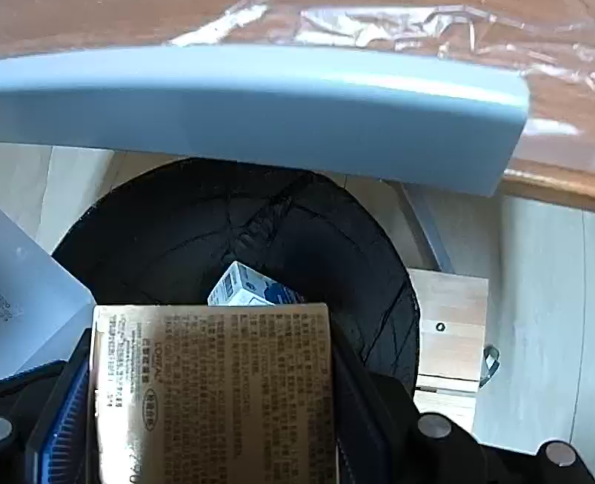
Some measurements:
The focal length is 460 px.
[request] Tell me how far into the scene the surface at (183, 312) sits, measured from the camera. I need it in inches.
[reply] 4.1 inches
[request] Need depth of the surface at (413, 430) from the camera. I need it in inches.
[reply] 3.2 inches
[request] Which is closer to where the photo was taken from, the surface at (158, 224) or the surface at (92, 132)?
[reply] The surface at (92, 132)
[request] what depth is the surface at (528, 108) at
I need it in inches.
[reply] 3.4 inches
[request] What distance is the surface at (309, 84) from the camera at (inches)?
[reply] 3.9 inches
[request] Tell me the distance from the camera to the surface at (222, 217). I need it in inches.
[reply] 13.0 inches
